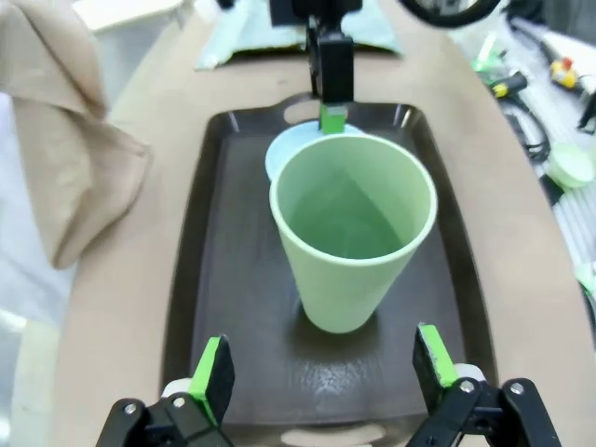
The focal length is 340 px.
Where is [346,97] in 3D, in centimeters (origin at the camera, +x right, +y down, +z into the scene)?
(4.3, -11.2, 27.3)

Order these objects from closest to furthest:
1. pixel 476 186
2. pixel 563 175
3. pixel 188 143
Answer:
pixel 476 186
pixel 188 143
pixel 563 175

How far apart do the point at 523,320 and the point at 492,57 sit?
2.624ft

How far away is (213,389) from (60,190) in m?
0.302

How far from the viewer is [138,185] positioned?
1.295 feet

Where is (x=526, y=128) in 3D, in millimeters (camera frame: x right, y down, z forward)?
(537, -233, 642)

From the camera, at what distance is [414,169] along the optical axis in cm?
18.4

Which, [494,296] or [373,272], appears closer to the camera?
[373,272]

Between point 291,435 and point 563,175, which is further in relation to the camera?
point 563,175

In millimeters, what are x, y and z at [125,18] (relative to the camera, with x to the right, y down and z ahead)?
(-573, -703, 874)

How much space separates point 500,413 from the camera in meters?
0.078

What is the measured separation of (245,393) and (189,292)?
0.356ft

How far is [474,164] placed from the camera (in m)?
0.396

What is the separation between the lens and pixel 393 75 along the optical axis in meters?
0.508

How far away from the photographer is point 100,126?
333mm

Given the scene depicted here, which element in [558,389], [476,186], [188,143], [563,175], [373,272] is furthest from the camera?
[563,175]

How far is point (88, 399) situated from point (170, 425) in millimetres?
270

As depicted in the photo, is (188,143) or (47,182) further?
(188,143)

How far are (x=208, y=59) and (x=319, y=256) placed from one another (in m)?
0.546

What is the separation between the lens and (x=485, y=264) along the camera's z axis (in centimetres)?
32.0

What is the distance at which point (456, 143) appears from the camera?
0.418m

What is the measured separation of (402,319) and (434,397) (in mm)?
204

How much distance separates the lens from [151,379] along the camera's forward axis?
0.273 metres
